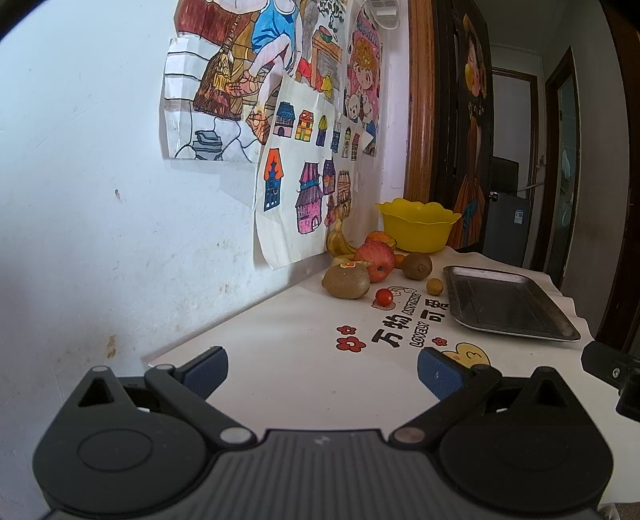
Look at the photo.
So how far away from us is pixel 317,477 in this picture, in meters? Around 0.047m.
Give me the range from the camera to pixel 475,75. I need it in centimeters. 106.0cm.
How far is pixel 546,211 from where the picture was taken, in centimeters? That's 196.2cm.
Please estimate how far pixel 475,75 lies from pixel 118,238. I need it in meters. They're about 1.581m apart.
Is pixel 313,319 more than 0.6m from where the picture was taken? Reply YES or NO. NO.
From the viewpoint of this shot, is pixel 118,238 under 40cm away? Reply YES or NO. YES.
